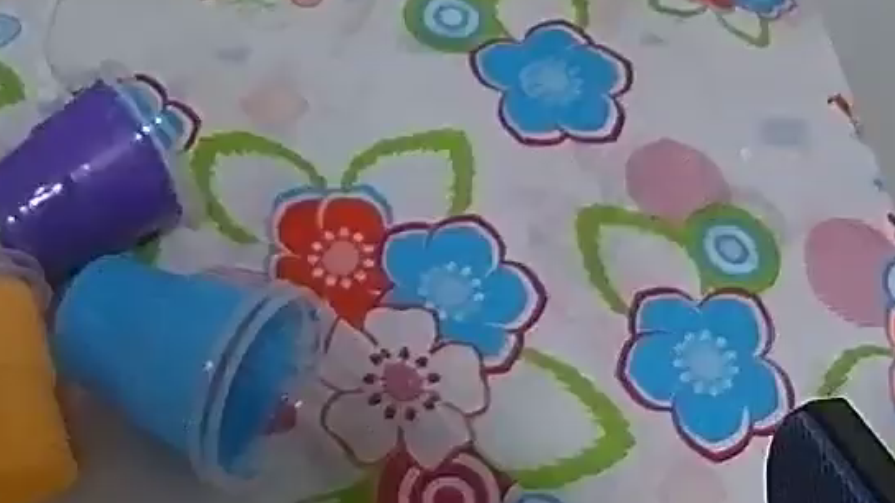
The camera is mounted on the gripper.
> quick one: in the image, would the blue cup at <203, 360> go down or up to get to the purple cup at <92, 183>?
Up.
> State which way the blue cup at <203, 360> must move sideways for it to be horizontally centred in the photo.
Right.
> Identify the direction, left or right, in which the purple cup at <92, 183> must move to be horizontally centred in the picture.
Right.
